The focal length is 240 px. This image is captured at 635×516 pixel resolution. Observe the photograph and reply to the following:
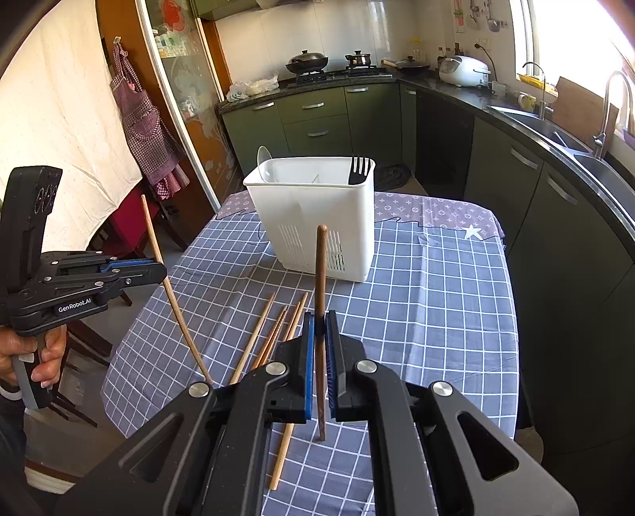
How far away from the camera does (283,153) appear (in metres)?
1.693

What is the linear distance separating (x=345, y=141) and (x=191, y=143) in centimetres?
109.5

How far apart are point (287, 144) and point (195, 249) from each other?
144.8 centimetres

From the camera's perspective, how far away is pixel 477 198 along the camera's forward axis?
0.873m

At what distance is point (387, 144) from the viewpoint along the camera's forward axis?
1669mm

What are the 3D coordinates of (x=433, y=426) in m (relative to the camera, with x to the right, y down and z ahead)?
(0.036, 0.051, 0.056)

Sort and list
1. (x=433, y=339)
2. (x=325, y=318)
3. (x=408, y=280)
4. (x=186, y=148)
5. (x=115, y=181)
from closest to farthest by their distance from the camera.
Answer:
(x=325, y=318)
(x=433, y=339)
(x=408, y=280)
(x=115, y=181)
(x=186, y=148)

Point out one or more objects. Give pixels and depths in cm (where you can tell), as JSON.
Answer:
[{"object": "dark chopstick", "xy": [320, 278], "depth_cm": 11.1}, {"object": "white spoon", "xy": [263, 157]}]

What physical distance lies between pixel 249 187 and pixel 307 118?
5.033 ft

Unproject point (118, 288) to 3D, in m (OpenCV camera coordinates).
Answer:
(-0.141, 0.019, 0.132)

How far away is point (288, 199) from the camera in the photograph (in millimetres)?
253

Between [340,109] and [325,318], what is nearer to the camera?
[325,318]

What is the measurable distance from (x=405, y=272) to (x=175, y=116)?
1.222 metres

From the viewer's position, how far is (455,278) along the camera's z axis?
0.304 metres

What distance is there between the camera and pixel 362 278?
0.324 m

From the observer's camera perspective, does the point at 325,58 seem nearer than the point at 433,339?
No

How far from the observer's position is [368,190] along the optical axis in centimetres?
22.8

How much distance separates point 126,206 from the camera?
99.1 centimetres
